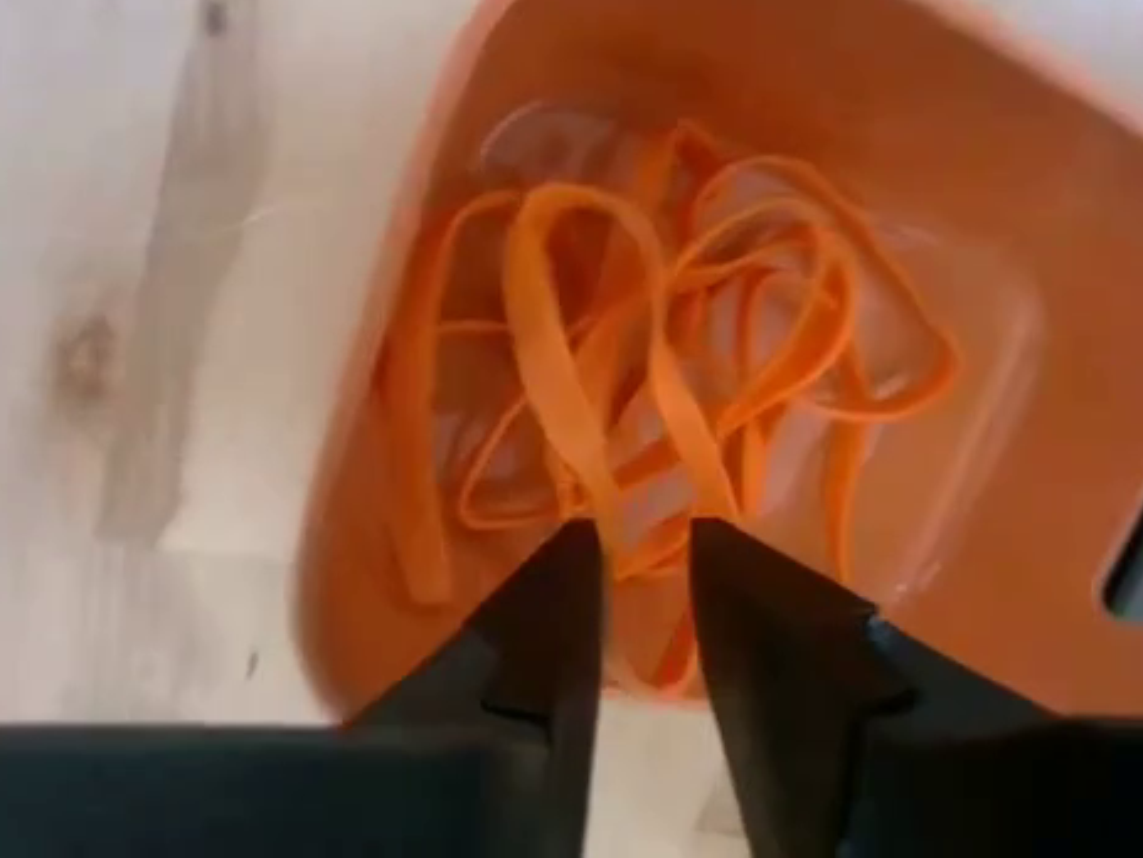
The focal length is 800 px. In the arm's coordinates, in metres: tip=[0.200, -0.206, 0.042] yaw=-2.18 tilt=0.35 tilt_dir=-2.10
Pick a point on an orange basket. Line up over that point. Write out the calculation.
Orange basket: at (1136, 292)
Going straight down, the gripper lands at: (547, 461)
Gap right in the picture ≈ 0.102 m
Gap up in the picture ≈ 0.030 m
Picture right, in the arm's axes = (cos(yaw), sin(yaw)) = (cos(-2.18), sin(-2.18)) = (-0.572, -0.820)
Picture up, in the arm's axes = (-sin(yaw), cos(yaw)) = (0.820, -0.572)
Move = gap right · picture right + gap up · picture up = 0.102 · (-0.572, -0.820) + 0.030 · (0.820, -0.572) = (-0.034, -0.101) m
Goal = tip + move = (0.200, -0.206) + (-0.034, -0.101) = (0.166, -0.307) m
Distance to move = √((-0.034)² + (-0.101)²) = 0.107 m
Lined up to begin with (within 0.02 m)? 0.107 ≥ 0.02, so no
